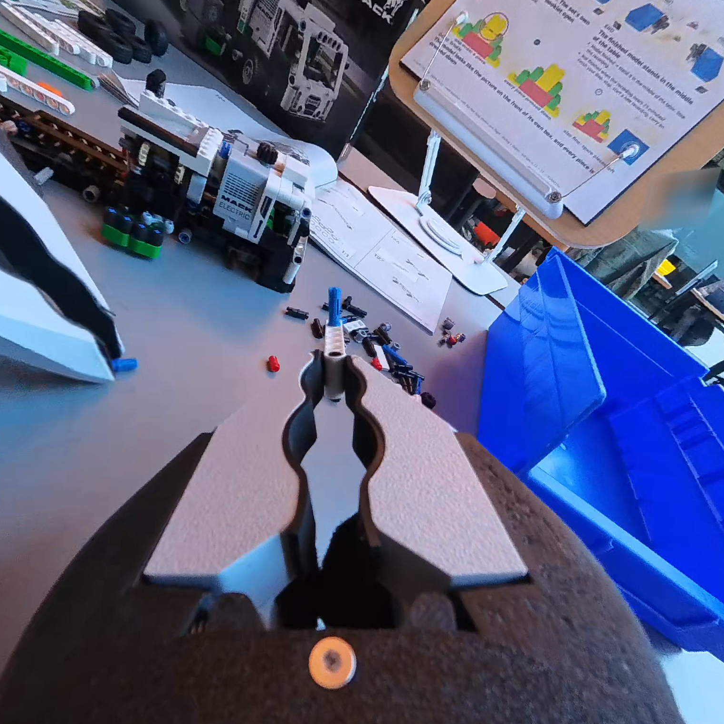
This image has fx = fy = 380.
### Determine whether the open instruction booklet at (x=376, y=244) is positioned at a distance of less than 110 cm from the camera.
yes

### Which has the larger distance to the camera, the printed sheet at (x=598, y=56) or the part-built truck at (x=223, y=190)?
the printed sheet

### Measure the blue bin at (x=623, y=436) to the printed sheet at (x=598, y=56), straight line. Report lengths in centimeters.
40.1 cm

### Please tell me the depth of the point at (x=468, y=418) as seen from the camera. Report lengths in centimeters.
31.0 cm

### Need depth of the blue bin at (x=623, y=436) from the camera. Report lengths in centimeters.
43.7 cm

### From where this photo was taken, how far away is the point at (x=451, y=44)? Report lengths in centimeters.
47.7 cm

